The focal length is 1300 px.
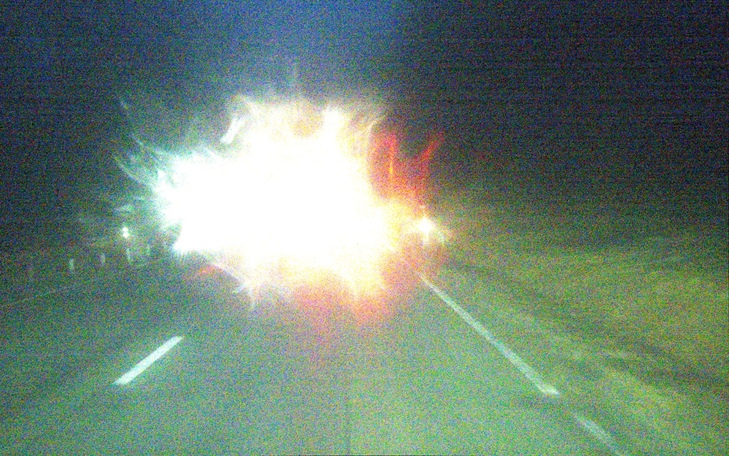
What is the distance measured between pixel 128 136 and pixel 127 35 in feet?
15.2

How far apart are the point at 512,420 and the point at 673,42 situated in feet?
62.0

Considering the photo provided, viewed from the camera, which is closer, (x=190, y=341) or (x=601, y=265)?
(x=190, y=341)

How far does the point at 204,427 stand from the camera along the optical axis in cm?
912

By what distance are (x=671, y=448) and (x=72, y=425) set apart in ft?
13.4

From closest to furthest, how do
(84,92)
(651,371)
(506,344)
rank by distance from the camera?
(651,371)
(506,344)
(84,92)

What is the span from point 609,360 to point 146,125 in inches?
2015

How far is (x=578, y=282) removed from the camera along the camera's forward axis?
67.7 ft

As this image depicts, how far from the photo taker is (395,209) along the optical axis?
114ft

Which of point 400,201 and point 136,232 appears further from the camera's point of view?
point 136,232

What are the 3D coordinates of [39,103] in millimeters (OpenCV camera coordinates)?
(-10682, -3944, 43116)

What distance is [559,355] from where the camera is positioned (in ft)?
40.7

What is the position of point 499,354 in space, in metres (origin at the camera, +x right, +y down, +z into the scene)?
(1.46, 1.38, 13.84)

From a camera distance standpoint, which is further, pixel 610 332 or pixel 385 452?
pixel 610 332

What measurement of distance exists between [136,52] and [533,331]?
1891 inches

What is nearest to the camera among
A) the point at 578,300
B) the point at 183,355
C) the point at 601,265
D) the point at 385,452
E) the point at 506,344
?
the point at 385,452

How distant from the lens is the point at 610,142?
112 ft

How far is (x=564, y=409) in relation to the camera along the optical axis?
34.0 feet

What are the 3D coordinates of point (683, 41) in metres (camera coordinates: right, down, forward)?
(6.51, -3.65, 26.37)

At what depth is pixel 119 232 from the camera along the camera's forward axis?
38835mm

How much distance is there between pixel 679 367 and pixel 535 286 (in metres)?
11.5

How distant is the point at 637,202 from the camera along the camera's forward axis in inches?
1331

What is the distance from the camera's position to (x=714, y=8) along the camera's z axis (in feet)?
78.5
